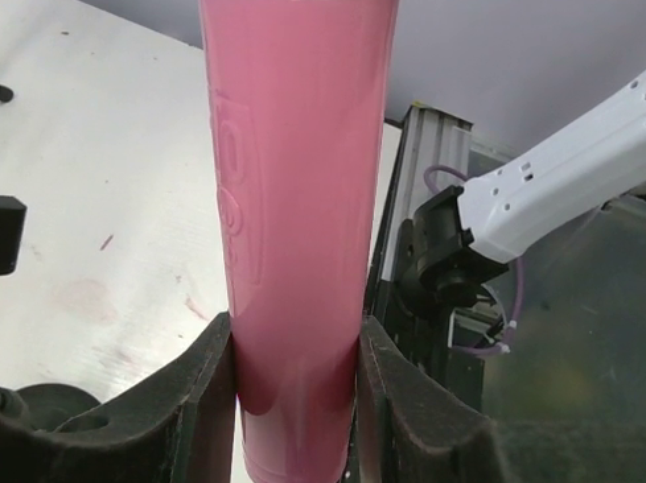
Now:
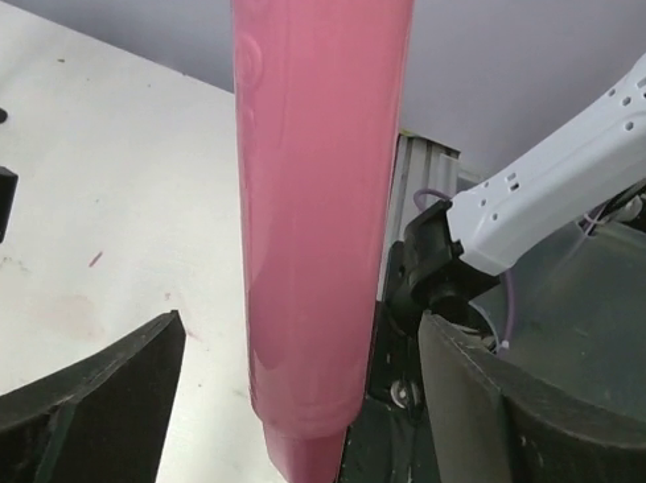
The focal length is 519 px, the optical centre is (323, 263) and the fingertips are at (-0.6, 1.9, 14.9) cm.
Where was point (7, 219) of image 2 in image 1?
[18, 249]
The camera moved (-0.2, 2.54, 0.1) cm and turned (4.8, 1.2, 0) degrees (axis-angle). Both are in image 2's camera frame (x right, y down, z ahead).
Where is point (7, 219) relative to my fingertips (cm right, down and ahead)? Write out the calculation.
Same point in image 1: (18, 249)
Lens distortion: small
With the camera's turn undone = (18, 249) rotated by (-4.8, -1.2, 0) degrees = (3, 293)
Shift in y = 293 - 219 = 74 px
Pixels from centre = 293 - 263 = 30 px
Depth = (focal length * move down - pixels from centre * move ahead) / shift = (519 * 2.54 - 30 * 0.1) / 74 = (1318.26 - 3) / 74 = 1315.26 / 74 = 17.8 cm
Right of the camera ≈ -11.0 cm
Down from the camera ≈ -1.5 cm
From the fingertips = (right, down, depth) - fingertips = (-11.0, -1.5, 17.8) - (-0.6, 1.9, 14.9) = (-10.4, -3.4, 2.9) cm
Would the fingertips close on that exact spot? no
